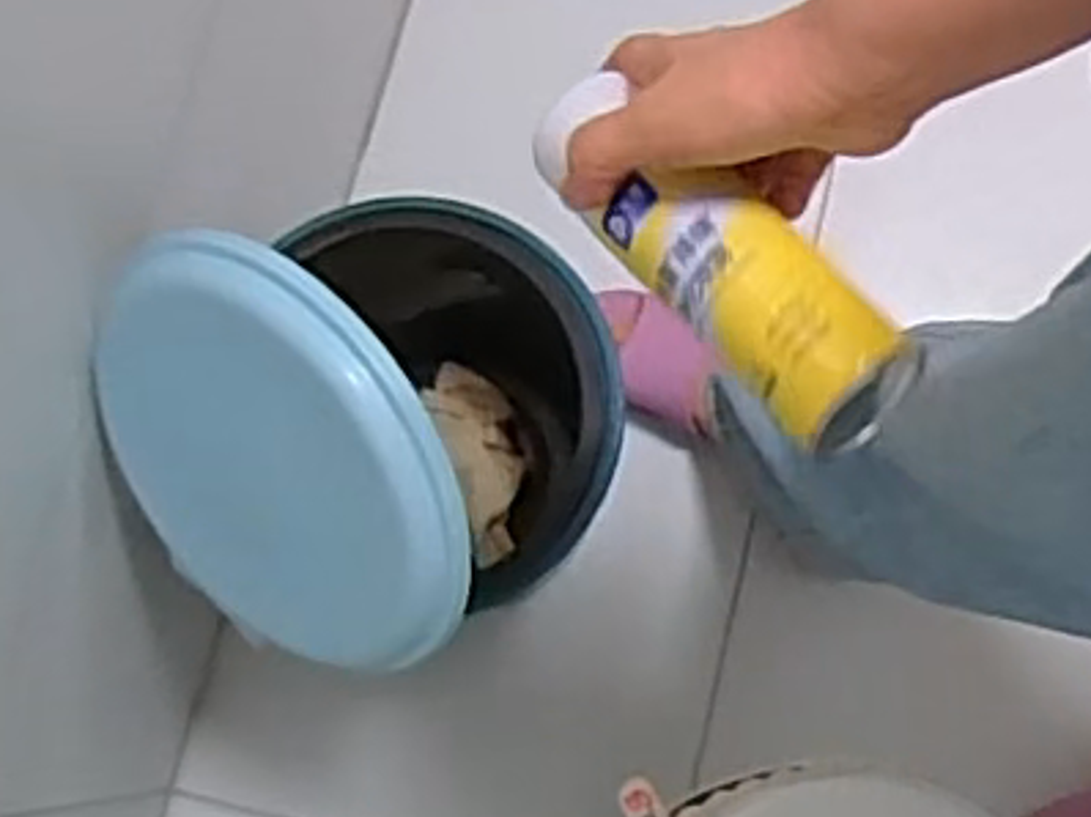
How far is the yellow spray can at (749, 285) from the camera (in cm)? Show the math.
Edge pixels: (559, 97), (877, 416)
Actual span ≈ 16.1 cm
Span in the image = √((877 - 559)² + (416 - 97)²) = 450 px
Focal length ≈ 1530 px
Depth = focal length · actual span / span in the image = 1530 · 16.1 / 450 = 54.7 cm
